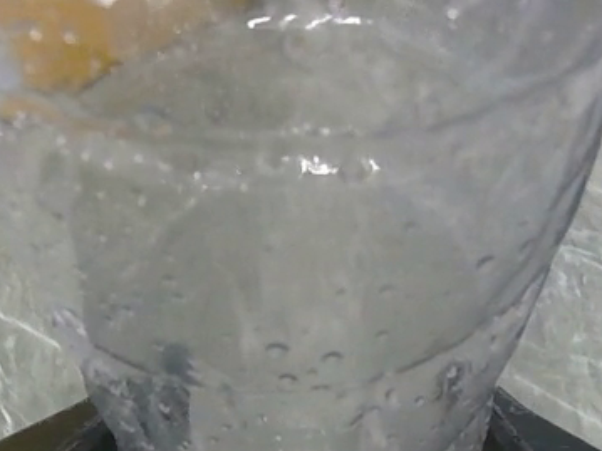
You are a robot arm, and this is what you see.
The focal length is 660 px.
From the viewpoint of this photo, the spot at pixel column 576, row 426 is 36 cm away.
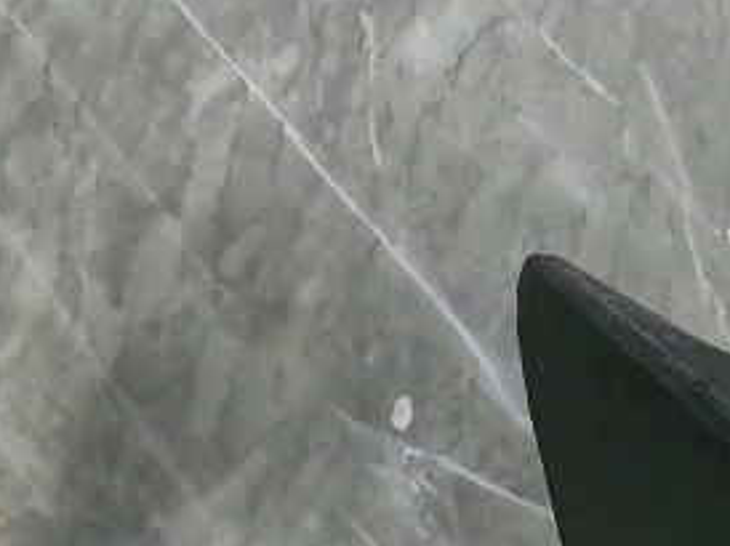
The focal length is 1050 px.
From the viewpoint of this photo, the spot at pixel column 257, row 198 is 27 cm away.
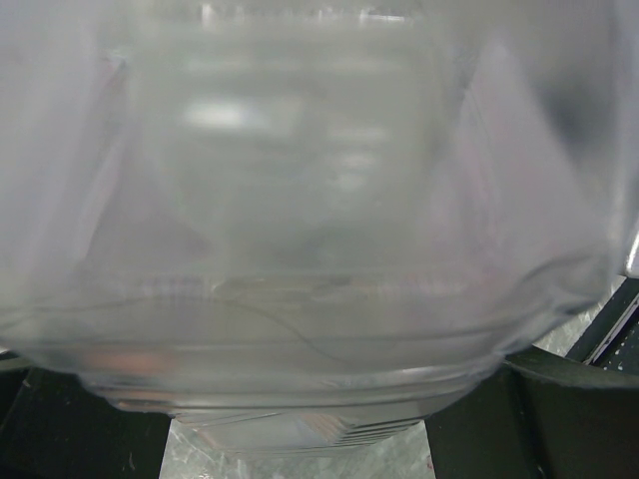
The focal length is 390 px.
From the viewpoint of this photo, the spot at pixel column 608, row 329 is 35 cm away.
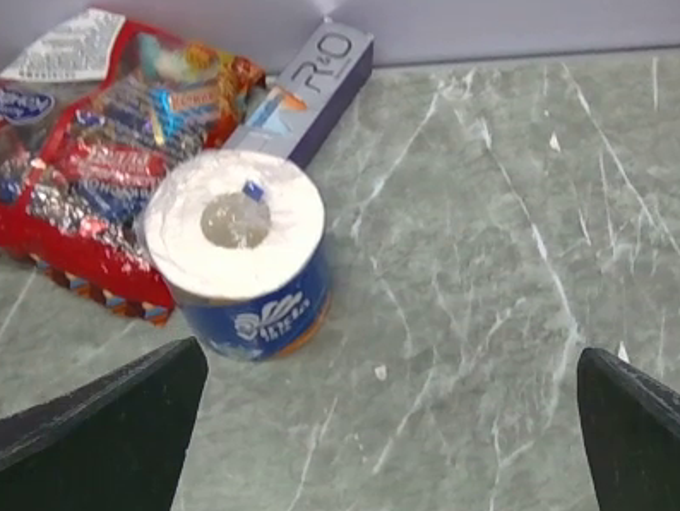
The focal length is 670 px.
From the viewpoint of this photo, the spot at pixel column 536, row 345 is 47 cm away.
